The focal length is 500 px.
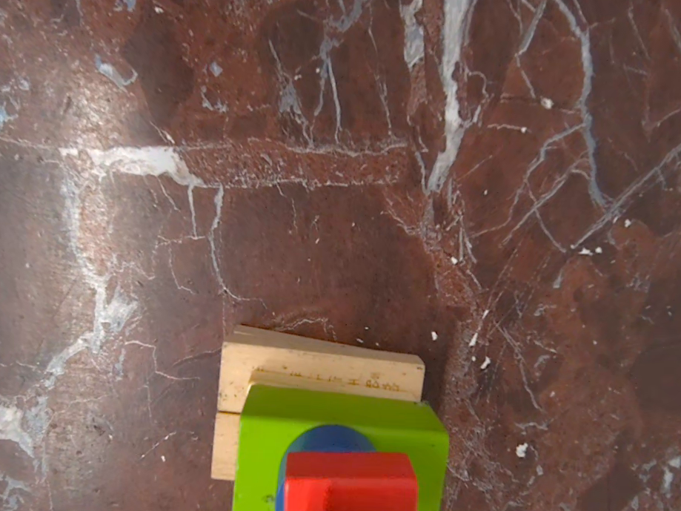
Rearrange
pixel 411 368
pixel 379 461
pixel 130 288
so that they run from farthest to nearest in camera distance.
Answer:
1. pixel 130 288
2. pixel 411 368
3. pixel 379 461

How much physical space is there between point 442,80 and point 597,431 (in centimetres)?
15.9

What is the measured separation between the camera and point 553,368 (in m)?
0.217

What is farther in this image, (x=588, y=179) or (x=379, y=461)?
(x=588, y=179)

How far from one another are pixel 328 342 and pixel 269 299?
0.098ft

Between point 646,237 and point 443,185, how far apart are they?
0.298 ft

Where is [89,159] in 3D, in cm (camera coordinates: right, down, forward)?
(-9.8, -3.4, 20.1)

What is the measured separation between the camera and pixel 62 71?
19.9 cm

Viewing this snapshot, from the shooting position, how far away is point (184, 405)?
20.8cm

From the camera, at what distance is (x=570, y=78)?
0.690ft

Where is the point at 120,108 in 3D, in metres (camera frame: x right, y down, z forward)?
(-0.085, -0.052, 0.201)

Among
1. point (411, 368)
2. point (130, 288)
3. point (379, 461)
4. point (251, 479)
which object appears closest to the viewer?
point (379, 461)

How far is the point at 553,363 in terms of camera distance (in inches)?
8.53

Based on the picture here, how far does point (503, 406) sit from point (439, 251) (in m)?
0.071

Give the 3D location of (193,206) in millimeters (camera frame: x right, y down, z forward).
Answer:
(-59, -17, 204)

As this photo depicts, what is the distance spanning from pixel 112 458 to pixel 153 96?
141 millimetres

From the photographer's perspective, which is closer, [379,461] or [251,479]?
[379,461]

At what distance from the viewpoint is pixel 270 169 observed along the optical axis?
20.5 centimetres

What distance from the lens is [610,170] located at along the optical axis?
0.214 m

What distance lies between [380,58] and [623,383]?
168 millimetres

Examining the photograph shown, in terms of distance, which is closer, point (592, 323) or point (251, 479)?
point (251, 479)

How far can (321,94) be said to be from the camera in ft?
0.673

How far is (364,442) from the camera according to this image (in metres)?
0.135
